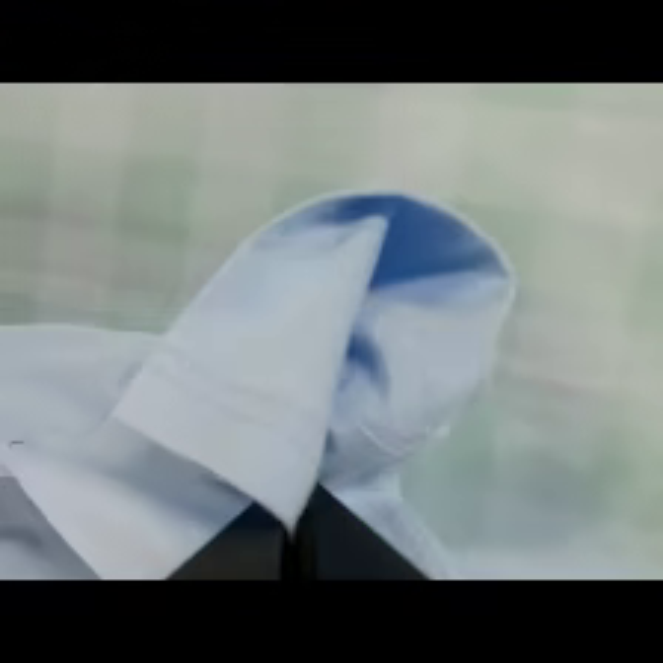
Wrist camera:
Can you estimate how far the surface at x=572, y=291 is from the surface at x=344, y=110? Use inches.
Close to 5.1 inches.
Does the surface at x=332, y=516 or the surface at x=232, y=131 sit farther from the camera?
The surface at x=232, y=131 lies farther out.
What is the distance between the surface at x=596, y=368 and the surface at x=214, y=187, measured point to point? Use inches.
Best guess: 7.7 inches.
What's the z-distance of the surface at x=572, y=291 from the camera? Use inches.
Around 11.5 inches.
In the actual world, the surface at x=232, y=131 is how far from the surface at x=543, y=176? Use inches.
Best guess: 5.7 inches.
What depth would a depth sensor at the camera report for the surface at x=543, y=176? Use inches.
That's 11.5 inches.
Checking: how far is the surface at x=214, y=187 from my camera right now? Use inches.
The surface at x=214, y=187 sits about 13.1 inches away.
